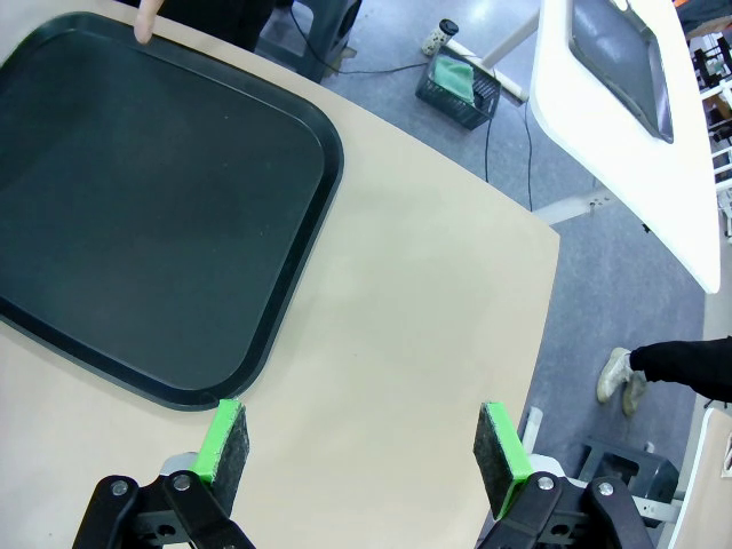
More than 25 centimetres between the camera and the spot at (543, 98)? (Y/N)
Y
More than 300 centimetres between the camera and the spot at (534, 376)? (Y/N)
N
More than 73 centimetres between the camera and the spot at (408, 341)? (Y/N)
N
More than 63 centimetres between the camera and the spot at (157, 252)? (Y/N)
N
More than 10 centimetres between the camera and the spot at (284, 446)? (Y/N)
Y
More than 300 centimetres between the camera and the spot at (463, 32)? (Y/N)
N
